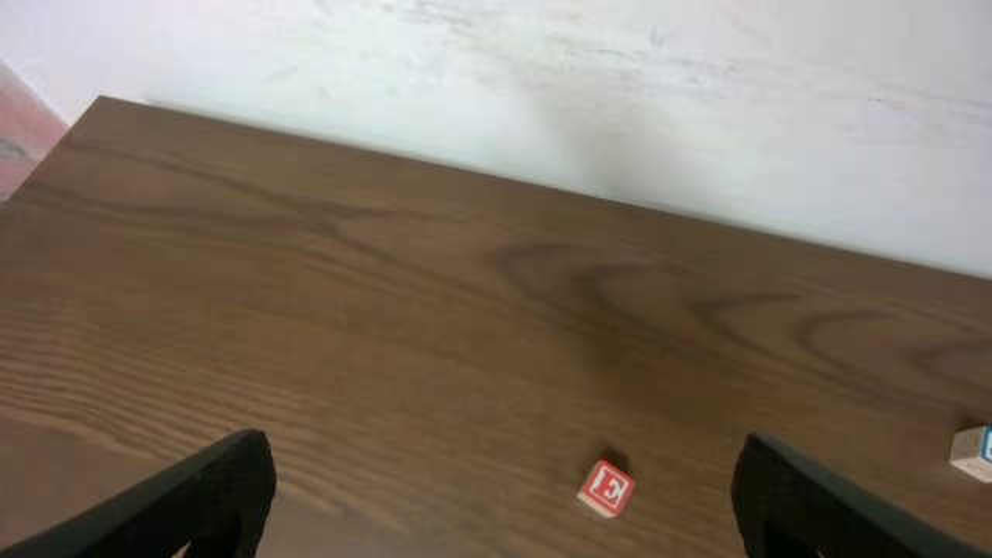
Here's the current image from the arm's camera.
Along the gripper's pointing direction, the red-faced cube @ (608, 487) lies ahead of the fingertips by 7.8 in.
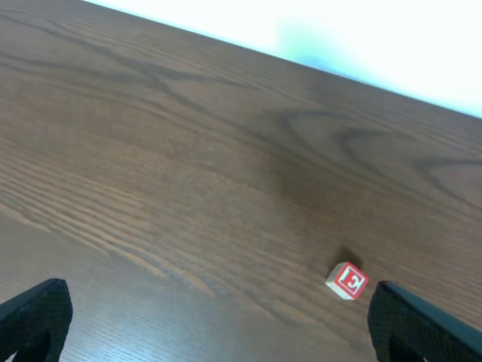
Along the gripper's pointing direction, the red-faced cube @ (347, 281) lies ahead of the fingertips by 8.1 in.
